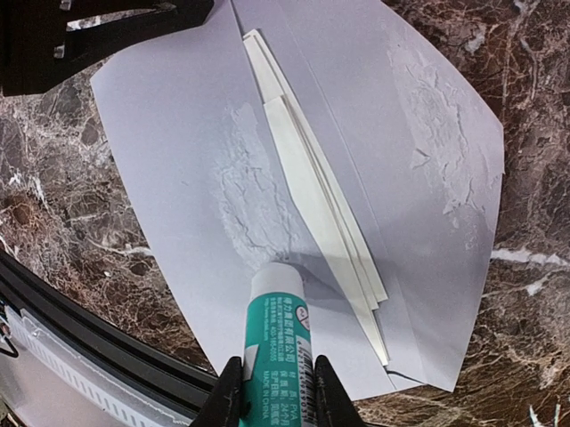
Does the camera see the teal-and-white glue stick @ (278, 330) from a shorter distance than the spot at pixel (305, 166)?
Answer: Yes
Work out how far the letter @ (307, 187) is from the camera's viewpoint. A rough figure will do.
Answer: About 121 mm
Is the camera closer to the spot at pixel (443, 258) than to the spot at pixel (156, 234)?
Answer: Yes
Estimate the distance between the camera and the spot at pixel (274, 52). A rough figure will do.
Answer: About 112 mm
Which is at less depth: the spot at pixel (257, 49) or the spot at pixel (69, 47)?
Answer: The spot at pixel (69, 47)
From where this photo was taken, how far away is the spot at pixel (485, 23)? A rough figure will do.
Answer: About 85 mm
